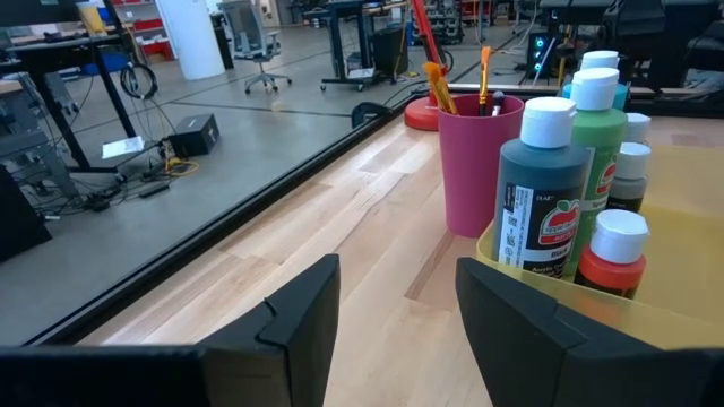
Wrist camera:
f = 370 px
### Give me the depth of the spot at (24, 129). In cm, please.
207.4

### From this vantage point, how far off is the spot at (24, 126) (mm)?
2073

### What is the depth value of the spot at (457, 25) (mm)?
4190

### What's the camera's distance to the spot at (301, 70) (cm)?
424.3

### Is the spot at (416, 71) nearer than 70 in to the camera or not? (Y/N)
N

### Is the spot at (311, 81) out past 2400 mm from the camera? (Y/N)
Y

